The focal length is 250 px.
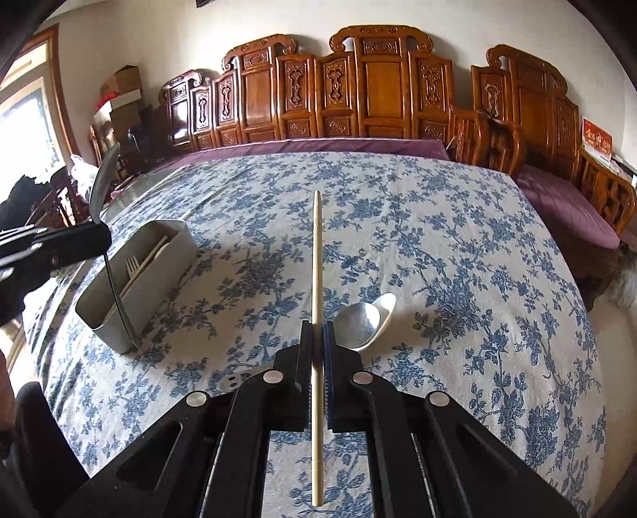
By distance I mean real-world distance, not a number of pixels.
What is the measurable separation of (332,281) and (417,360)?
12.6cm

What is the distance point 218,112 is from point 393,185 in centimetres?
140.7

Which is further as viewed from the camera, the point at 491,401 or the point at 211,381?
the point at 211,381

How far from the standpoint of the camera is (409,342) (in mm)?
208

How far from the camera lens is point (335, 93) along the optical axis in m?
1.008

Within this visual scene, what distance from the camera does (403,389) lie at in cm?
17.7

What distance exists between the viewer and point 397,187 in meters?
0.422

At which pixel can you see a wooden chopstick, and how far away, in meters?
(317, 255), 0.145 meters

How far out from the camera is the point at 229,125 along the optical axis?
127.2 centimetres

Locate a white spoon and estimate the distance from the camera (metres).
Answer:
(388, 309), 0.212 metres

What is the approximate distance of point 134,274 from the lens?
0.311 metres

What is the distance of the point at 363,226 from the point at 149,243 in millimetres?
357

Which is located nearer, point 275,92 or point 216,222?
point 216,222

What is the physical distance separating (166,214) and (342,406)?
1.845 feet

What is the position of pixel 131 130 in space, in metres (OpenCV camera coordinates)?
(-1.360, -1.017, 1.187)

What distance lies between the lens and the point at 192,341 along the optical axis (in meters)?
0.233

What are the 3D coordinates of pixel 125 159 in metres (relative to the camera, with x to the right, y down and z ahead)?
(-1.443, -0.822, 1.280)

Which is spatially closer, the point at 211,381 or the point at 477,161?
the point at 211,381

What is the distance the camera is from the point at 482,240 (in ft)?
0.965

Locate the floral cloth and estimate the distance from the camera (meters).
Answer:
(438, 238), 0.306 meters
